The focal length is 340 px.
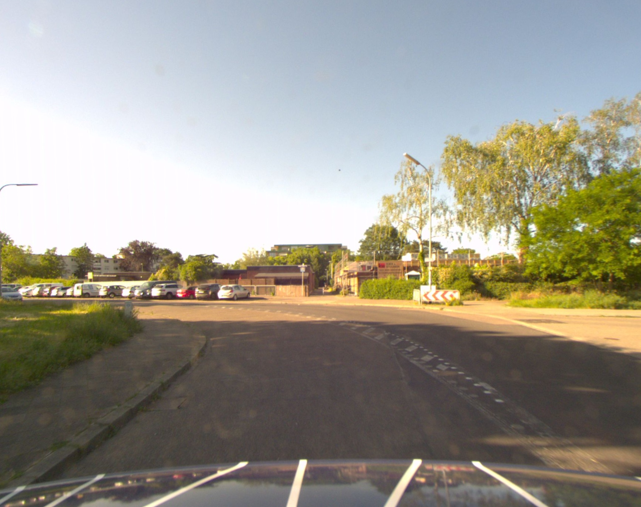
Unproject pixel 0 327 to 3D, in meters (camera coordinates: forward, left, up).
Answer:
(10.10, 10.28, -2.36)

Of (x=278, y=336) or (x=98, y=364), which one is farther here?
(x=278, y=336)

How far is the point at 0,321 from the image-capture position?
11.7 metres

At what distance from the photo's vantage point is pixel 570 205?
16.8 m

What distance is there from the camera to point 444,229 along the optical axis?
25259 mm

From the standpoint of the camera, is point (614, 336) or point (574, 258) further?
point (574, 258)

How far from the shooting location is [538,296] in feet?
75.1

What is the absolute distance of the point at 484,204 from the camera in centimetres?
2310

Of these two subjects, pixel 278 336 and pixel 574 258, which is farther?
pixel 574 258

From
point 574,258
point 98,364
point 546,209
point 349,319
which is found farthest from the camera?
point 546,209

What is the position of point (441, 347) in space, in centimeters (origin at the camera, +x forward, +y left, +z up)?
(810, -291, -229)

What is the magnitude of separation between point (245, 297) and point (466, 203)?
862 inches

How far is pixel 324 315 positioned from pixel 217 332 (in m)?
5.48

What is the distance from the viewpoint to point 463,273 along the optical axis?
80.6 ft

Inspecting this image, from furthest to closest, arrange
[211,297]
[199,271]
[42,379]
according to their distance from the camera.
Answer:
[199,271], [211,297], [42,379]

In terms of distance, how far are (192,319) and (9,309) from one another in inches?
415

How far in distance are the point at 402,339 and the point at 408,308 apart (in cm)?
957

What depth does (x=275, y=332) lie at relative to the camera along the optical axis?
36.3 feet

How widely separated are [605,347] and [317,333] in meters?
7.20

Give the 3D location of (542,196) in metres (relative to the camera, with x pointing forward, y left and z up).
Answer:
(21.62, -13.32, 3.31)

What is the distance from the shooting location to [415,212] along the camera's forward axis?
2478 cm

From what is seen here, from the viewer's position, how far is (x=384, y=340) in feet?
29.8

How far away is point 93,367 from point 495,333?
10.5 meters
